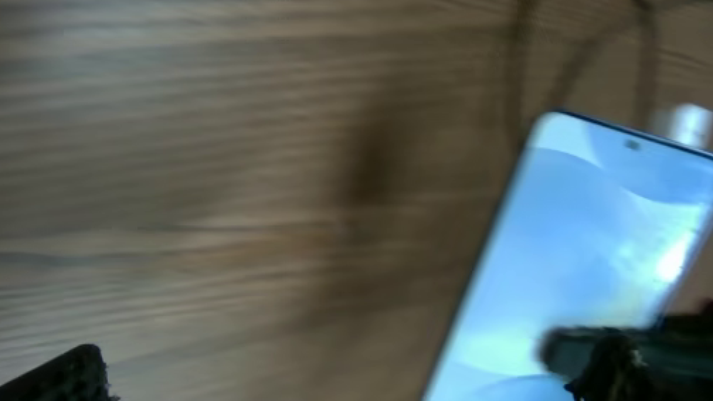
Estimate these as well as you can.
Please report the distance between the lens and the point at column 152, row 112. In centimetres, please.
20.5 cm.
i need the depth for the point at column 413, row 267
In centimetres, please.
33.4 cm.
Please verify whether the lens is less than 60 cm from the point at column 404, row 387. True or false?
True.
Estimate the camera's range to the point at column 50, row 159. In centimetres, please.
18.6 cm.
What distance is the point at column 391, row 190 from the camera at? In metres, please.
0.302 m.
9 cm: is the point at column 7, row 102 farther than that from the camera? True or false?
True.
